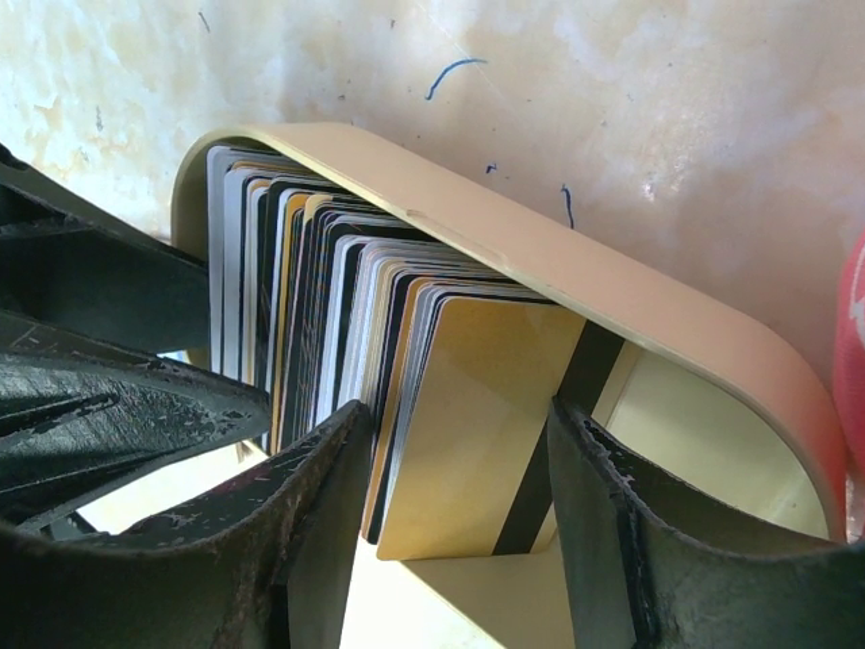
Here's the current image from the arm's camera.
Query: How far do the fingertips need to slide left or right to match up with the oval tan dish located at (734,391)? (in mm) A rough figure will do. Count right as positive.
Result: 50
